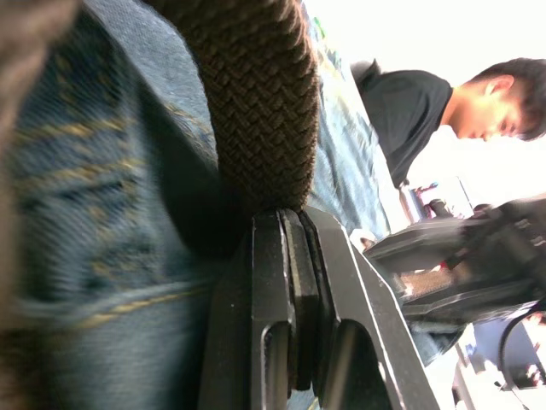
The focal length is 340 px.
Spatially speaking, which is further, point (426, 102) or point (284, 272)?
point (426, 102)

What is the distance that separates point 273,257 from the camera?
0.07m

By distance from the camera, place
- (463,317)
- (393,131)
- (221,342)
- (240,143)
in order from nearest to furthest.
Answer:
(221,342) < (240,143) < (463,317) < (393,131)

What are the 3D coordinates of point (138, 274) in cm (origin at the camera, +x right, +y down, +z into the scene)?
(-2.6, 1.4, 6.4)

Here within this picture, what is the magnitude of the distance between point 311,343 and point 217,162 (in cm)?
5.8

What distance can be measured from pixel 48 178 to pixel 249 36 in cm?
4.5

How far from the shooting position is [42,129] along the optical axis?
0.200ft

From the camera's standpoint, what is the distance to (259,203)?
93 mm

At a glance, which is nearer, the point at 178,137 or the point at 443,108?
the point at 178,137

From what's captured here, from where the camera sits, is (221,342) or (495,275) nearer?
(221,342)

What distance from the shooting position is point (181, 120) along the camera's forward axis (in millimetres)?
102

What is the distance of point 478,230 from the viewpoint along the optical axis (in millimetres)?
175

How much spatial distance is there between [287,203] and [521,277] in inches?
5.35

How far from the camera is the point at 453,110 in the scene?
3.061ft

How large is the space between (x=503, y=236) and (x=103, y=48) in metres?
0.19

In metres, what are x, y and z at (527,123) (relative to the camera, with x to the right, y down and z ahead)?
(0.701, -0.218, 0.901)

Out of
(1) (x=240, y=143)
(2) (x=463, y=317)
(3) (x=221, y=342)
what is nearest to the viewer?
(3) (x=221, y=342)

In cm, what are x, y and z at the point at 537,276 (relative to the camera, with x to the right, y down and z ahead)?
(12.2, 3.4, 15.1)

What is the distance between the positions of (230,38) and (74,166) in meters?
0.04

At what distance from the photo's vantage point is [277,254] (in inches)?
2.64

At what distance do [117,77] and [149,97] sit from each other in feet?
0.04

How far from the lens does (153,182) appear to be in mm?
79

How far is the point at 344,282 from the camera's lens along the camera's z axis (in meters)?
0.06
